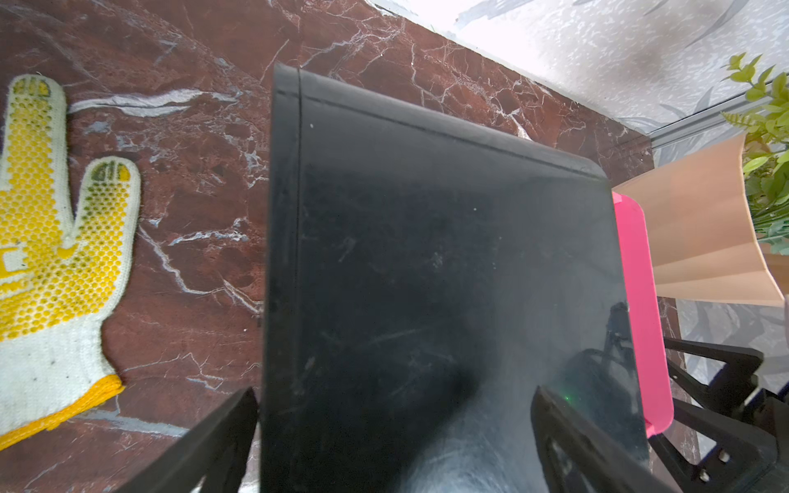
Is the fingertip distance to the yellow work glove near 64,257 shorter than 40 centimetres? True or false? true
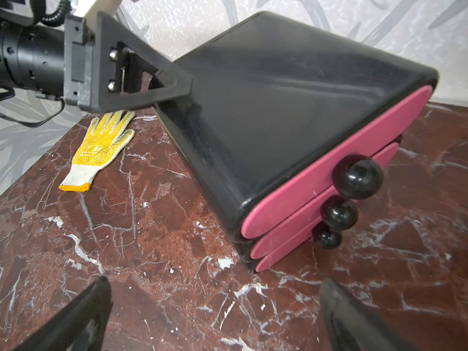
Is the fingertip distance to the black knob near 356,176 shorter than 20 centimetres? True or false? true
